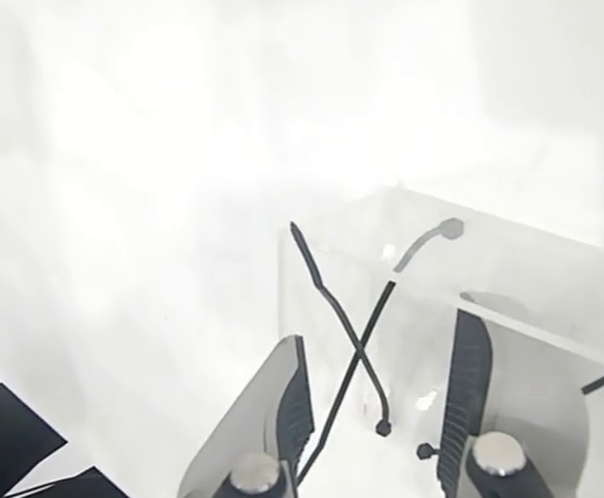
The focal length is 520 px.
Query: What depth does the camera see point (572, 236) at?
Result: 11.2 centimeters
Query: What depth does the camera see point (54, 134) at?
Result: 24.4 centimeters
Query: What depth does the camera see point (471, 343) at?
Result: 9.9 centimeters
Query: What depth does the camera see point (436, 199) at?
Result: 13.3 centimeters
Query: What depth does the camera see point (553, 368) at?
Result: 8.9 centimeters
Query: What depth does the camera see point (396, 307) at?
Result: 15.1 centimeters
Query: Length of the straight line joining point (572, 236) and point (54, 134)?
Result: 21.3 centimeters
